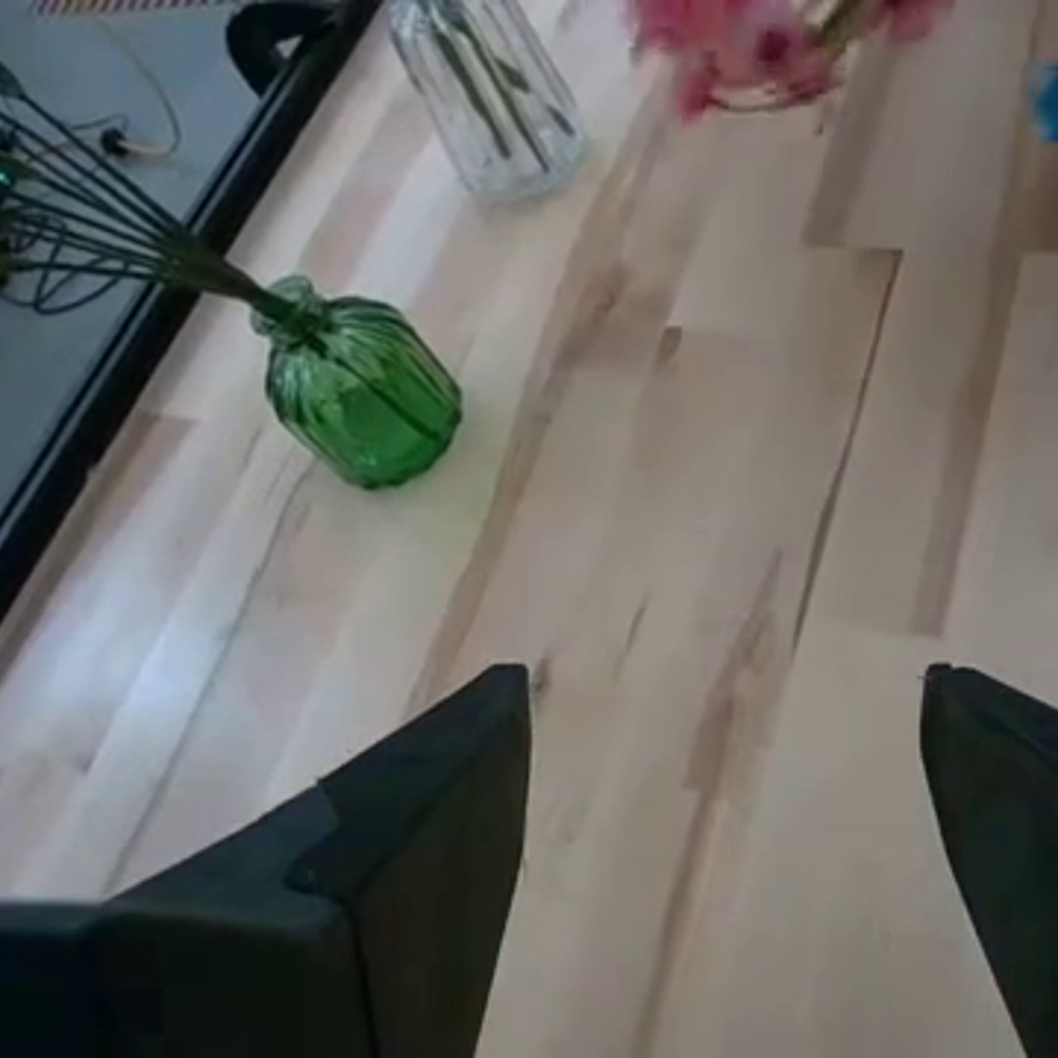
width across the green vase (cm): 8.2
